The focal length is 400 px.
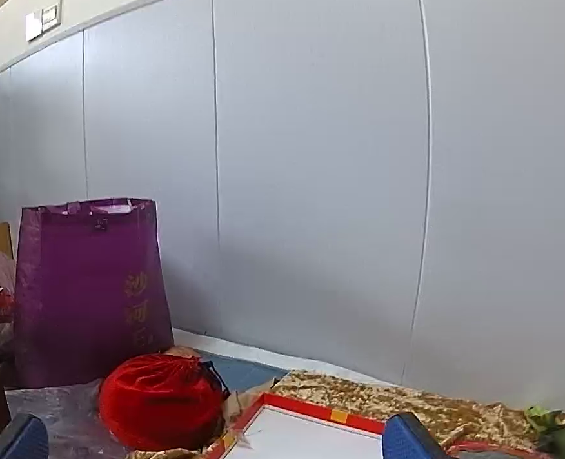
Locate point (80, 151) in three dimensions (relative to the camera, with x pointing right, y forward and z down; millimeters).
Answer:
(-492, 898, -213)

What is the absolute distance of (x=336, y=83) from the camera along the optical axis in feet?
2.108

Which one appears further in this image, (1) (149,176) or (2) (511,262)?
(1) (149,176)

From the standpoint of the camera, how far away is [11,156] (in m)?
1.034

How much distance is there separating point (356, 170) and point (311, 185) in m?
0.085

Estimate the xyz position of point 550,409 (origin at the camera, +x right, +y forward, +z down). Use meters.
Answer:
(0.507, 0.551, 0.287)

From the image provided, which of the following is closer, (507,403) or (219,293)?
(507,403)

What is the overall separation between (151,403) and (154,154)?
53.4 centimetres

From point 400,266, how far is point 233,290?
0.331 m

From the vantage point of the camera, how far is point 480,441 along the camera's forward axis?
0.491m

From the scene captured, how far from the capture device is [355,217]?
66.5cm

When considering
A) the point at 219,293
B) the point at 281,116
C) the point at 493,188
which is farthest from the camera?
the point at 219,293

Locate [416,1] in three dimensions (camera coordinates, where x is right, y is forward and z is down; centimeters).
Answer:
(23.5, 56.2, -38.6)

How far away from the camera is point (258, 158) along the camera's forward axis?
2.359 ft

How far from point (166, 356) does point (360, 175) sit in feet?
1.398

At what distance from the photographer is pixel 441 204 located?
0.604 meters

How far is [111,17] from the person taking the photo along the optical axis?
0.804 meters

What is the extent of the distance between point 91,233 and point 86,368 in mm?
209

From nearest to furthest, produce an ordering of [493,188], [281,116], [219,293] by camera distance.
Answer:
[493,188], [281,116], [219,293]

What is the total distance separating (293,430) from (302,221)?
351 mm

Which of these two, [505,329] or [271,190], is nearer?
[505,329]

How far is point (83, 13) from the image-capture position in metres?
0.840

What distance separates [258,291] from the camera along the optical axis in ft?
2.489
